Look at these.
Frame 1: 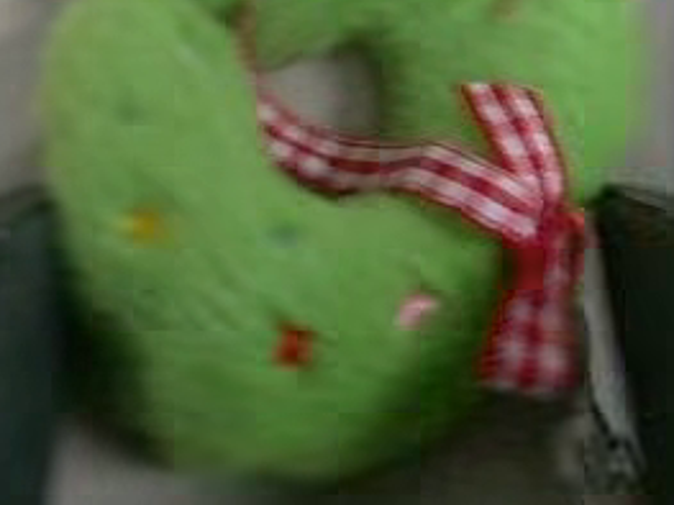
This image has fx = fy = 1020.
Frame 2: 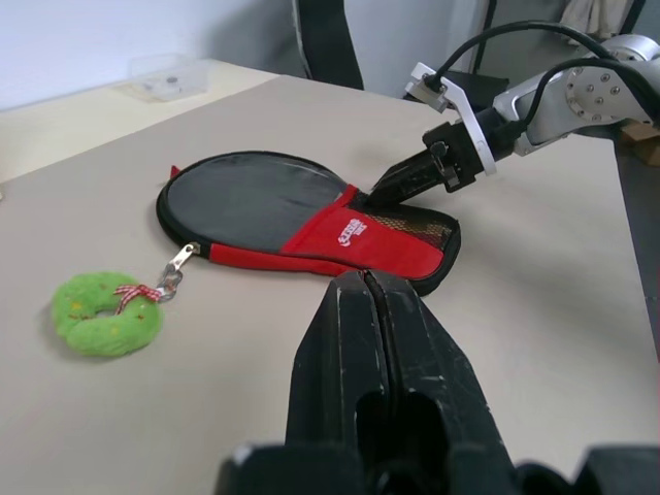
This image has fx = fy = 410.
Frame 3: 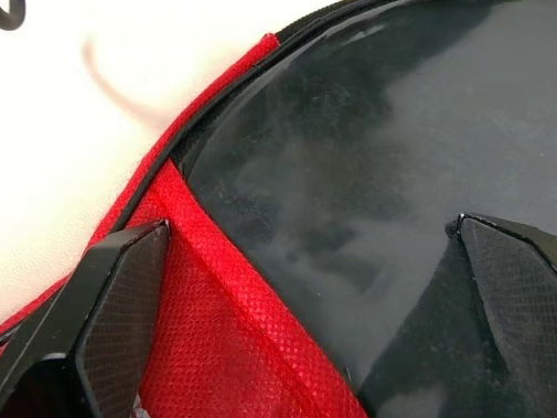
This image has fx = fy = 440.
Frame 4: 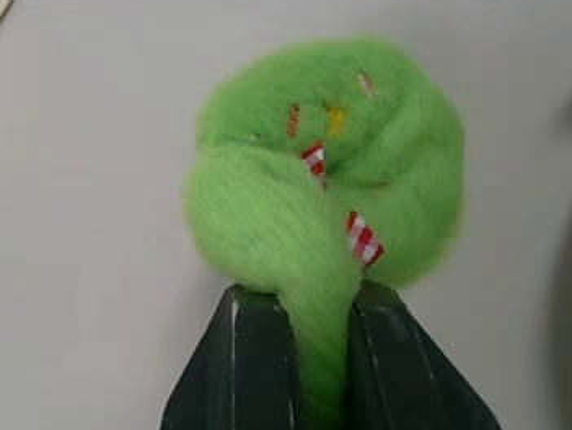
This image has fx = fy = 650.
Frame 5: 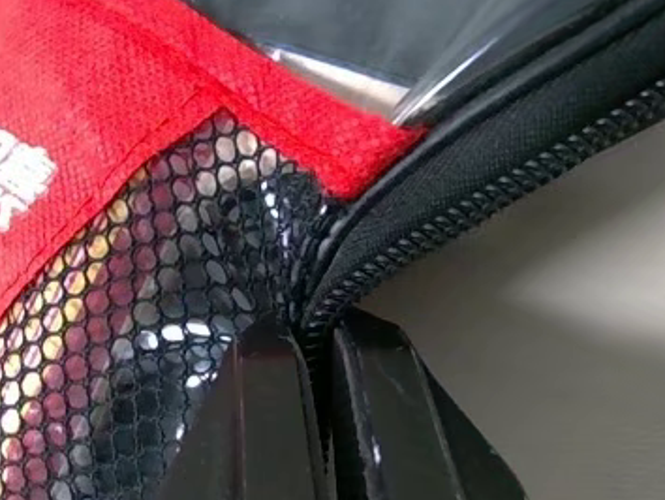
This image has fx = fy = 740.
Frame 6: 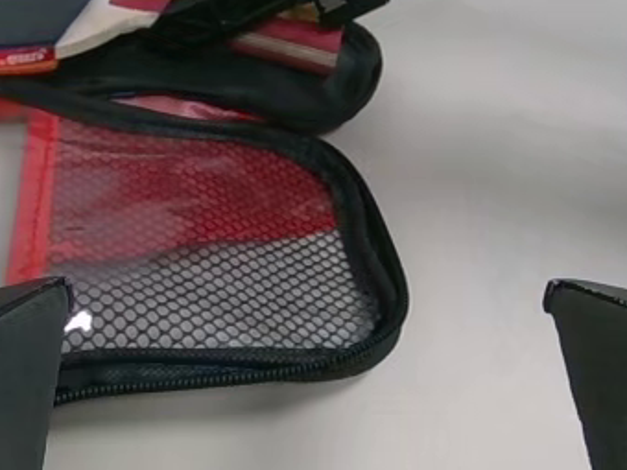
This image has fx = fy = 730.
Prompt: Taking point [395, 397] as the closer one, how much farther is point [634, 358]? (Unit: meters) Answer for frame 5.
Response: by 0.031 m

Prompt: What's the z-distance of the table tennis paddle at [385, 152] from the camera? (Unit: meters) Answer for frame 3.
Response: Roughly 0.115 m.

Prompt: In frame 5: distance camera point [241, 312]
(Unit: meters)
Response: It's 0.097 m away.

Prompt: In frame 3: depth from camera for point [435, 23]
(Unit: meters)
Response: Approximately 0.128 m.

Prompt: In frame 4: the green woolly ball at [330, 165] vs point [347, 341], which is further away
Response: Farther: the green woolly ball at [330, 165]

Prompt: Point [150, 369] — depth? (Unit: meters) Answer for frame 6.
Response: Somewhere near 0.202 m.

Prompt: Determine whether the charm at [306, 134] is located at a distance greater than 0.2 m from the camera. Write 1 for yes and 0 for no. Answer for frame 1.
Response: 0

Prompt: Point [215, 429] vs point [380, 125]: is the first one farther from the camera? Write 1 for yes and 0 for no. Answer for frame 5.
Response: 0

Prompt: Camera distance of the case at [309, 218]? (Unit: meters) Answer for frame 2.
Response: It's roughly 0.377 m from the lens.

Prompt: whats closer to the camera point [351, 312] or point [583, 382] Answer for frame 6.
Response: It looks like point [583, 382] is nearer.

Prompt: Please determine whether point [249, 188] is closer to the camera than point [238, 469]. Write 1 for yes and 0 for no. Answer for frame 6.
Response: 0

